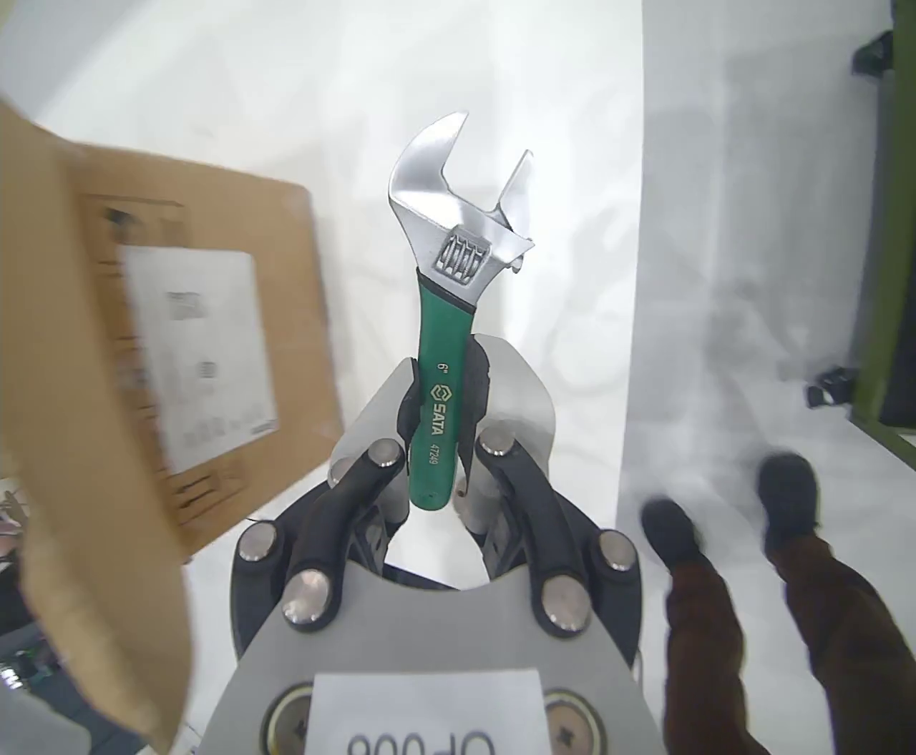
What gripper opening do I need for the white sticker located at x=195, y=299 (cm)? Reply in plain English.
The white sticker located at x=195, y=299 is approximately 6.9 cm in width.
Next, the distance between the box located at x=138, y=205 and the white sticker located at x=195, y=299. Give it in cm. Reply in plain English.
Between the box located at x=138, y=205 and the white sticker located at x=195, y=299, the distance is 5.5 cm.
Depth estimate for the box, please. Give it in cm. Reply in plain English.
The camera's distance to the box comes out to 16.9 cm.
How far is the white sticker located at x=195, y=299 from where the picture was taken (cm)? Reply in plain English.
The estimated depth of the white sticker located at x=195, y=299 from the camera is 20.0 cm.
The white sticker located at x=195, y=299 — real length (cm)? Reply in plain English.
The length of the white sticker located at x=195, y=299 is about 12.7 cm.
